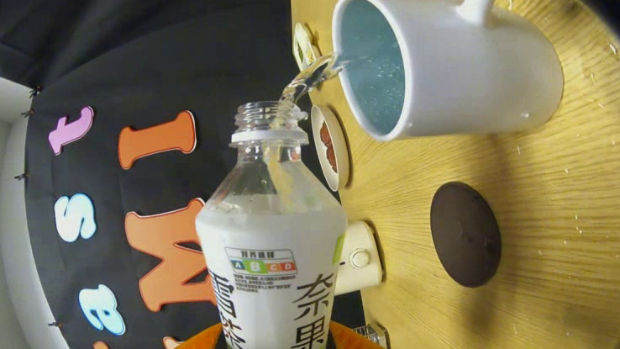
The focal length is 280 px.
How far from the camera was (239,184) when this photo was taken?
9.2 centimetres

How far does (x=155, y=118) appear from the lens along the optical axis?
762 millimetres

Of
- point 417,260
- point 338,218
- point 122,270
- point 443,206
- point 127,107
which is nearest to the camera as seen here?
point 338,218

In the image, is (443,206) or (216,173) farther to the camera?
(216,173)

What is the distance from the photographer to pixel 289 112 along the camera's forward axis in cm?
9.9

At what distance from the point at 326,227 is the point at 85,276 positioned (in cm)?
102.2

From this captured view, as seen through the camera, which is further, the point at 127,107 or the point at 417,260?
the point at 127,107

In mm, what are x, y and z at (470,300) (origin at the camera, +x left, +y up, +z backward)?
(-141, -114, -181)

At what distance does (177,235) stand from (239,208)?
0.700 m

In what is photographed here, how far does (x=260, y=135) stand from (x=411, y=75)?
0.179 ft

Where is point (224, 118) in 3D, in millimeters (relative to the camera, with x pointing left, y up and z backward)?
(240, 189, -755)

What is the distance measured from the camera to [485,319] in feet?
0.513

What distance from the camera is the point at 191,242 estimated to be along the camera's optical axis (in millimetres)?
669

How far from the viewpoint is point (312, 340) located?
0.092 metres

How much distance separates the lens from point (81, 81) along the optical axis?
0.823 meters

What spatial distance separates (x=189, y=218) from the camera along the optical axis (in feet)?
2.242

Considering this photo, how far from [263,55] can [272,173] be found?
2.790 feet
